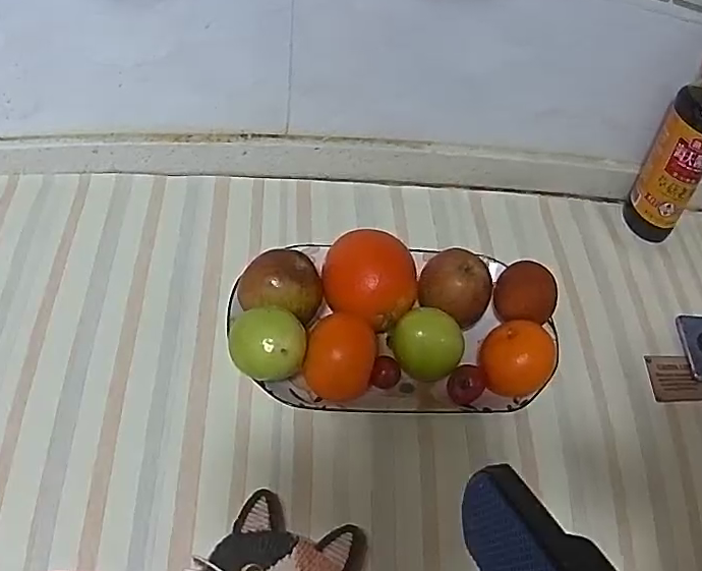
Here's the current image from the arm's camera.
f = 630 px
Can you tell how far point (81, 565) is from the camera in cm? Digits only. 36.7
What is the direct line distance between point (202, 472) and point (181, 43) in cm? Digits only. 36.1
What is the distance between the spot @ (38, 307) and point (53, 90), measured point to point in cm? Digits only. 21.2
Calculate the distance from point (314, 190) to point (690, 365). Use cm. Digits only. 41.8
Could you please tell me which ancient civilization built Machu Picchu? Machu Picchu was built by the Inca civilization.
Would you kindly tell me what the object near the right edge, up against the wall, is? A dark bottle with an orange-yellow label
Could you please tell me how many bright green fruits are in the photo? There are two bright green fruits.
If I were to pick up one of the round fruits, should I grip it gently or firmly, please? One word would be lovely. Gently
